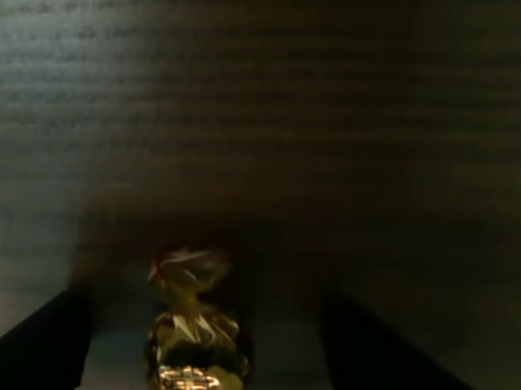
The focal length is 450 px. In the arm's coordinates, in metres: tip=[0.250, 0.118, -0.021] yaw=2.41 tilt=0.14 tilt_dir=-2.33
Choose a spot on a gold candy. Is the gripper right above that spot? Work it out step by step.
Gold candy: pixel (200, 344)
Going straight down, the gripper lands at: (211, 294)
Gap right in the picture ≈ -0.002 m
Gap up in the picture ≈ -0.002 m
Picture right, in the arm's axes = (cos(yaw), sin(yaw)) = (cos(2.41), sin(2.41)) = (-0.744, 0.668)
Picture up, in the arm's axes = (-sin(yaw), cos(yaw)) = (-0.668, -0.744)
Move = gap right × picture right + gap up × picture up = -0.002 × (-0.744, 0.668) + (-0.002) × (-0.668, -0.744) = (0.003, 0.000) m
Goal = tip + move = (0.250, 0.118) + (0.003, 0.000) = (0.253, 0.118) m
Distance to move = √(0.003² + 0.000²) = 0.003 m
Lined up (within 0.02 m)? 0.003 < 0.02, so yes
